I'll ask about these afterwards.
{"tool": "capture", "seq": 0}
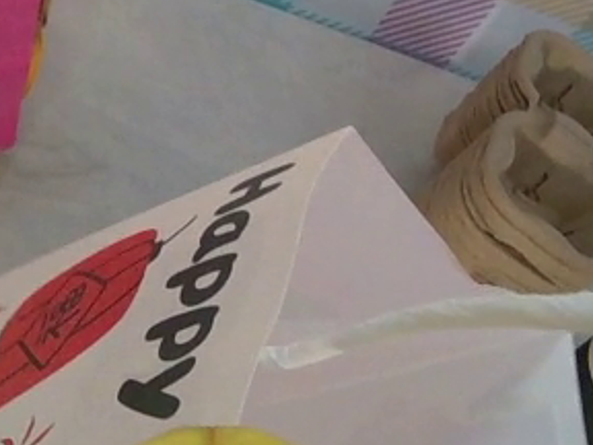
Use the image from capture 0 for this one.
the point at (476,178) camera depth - 51.4 centimetres
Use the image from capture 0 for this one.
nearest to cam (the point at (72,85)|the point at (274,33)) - the point at (72,85)
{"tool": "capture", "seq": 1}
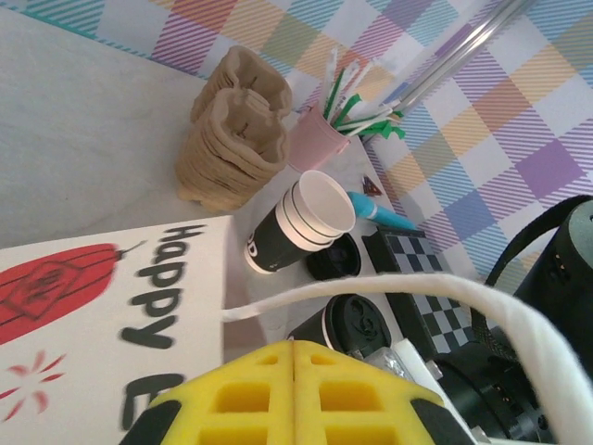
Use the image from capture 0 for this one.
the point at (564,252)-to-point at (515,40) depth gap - 31.1 centimetres
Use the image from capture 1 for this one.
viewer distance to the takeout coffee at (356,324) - 39.2 centimetres
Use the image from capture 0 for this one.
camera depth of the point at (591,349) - 52.0 centimetres
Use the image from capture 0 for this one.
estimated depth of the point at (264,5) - 75.9 centimetres
